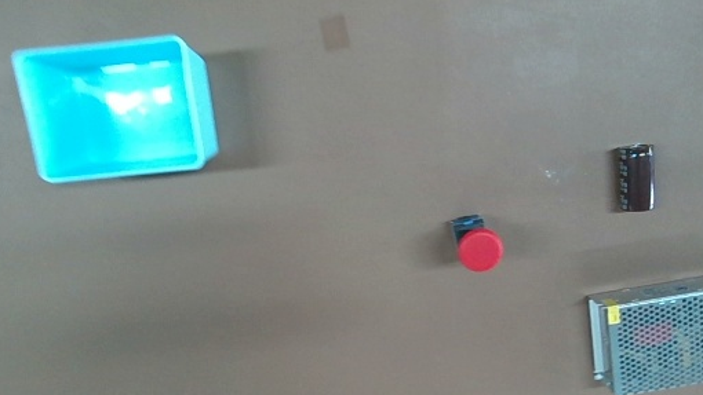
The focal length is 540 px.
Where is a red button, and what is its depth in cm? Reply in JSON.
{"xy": [480, 248], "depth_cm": 46.4}
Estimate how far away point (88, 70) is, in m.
0.496
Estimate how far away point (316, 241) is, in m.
0.539
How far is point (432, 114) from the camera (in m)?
0.509
